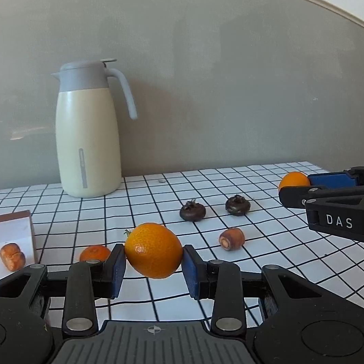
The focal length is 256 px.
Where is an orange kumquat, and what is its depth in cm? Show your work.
Pixel: (153, 250)
Edge pixels: (139, 224), (168, 276)
Span in the image = sqrt((168 - 139)^2 + (276 - 224)^2) = 60 px
Actual span: about 3.4 cm
Depth = focal length * actual span / span in the image = 256 * 3.4 / 60 = 14.5 cm
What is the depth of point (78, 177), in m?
0.487
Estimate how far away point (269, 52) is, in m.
0.593
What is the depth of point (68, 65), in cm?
42.7
